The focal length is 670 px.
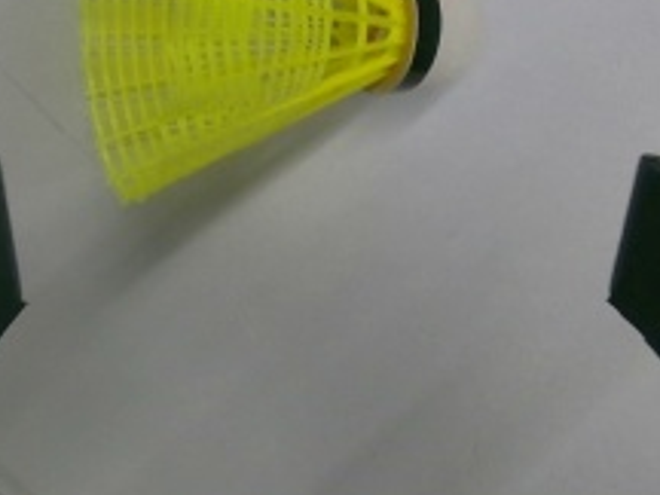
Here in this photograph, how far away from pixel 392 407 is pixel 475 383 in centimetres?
2.4

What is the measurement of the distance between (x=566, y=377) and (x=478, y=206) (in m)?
0.060

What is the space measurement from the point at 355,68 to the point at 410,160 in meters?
0.044

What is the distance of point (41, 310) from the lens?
0.489 feet

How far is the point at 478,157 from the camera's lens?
0.171 metres

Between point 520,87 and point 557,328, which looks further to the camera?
point 557,328

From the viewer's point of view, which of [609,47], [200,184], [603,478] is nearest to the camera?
[200,184]

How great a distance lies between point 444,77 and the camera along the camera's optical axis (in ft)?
0.535

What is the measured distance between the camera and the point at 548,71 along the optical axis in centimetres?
17.0

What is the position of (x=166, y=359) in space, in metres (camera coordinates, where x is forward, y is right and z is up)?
(0.161, -0.040, -0.027)

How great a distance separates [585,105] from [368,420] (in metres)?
0.101

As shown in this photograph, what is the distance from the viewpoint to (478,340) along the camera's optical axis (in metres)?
0.184

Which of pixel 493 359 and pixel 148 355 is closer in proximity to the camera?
pixel 148 355

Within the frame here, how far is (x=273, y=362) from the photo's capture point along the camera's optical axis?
169mm

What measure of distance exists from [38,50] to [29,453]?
0.095 m

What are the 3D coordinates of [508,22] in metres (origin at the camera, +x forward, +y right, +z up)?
(0.164, 0.044, 0.055)

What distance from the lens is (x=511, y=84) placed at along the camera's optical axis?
0.552 feet

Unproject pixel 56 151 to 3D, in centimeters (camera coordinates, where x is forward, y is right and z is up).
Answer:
(14.2, -6.0, 2.1)

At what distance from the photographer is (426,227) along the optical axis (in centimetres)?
17.1

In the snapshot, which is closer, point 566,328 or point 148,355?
point 148,355

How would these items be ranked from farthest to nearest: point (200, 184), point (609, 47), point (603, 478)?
point (603, 478), point (609, 47), point (200, 184)

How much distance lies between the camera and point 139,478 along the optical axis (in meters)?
0.166

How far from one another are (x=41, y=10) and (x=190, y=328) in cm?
7.9
